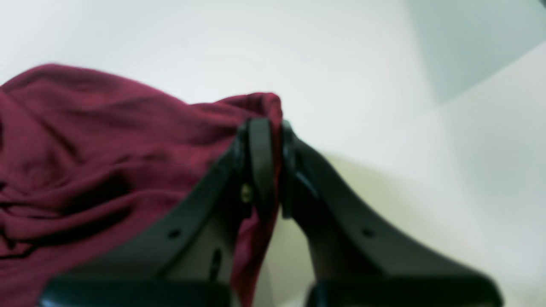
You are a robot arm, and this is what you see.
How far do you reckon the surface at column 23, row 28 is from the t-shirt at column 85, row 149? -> about 20.8 cm
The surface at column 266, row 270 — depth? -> about 17.7 cm
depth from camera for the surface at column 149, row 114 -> about 19.3 cm
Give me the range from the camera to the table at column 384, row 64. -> about 20.8 cm
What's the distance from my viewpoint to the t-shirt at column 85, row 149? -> about 19.0 cm
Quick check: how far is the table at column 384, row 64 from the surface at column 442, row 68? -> about 4.8 cm
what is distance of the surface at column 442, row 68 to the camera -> about 20.1 cm
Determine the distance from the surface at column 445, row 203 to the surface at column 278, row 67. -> about 17.8 cm
